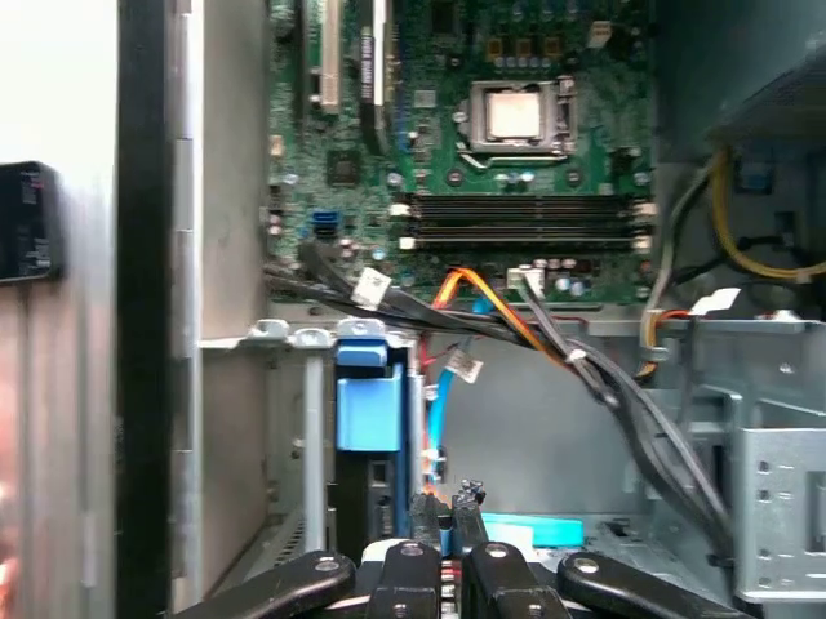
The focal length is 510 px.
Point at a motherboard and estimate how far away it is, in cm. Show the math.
Location: (448, 134)
Edge pixels: (270, 154), (651, 154)
Size in the image = 651 − 270 = 381 px
True size ≈ 24.5 cm
Depth = focal length × true size / size in the image = 510 × 24.5 / 381 = 32.8 cm
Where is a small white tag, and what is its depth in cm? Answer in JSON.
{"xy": [368, 293], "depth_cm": 25.8}
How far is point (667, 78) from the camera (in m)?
0.322
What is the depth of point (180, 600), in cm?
17.5
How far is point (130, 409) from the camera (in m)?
0.169
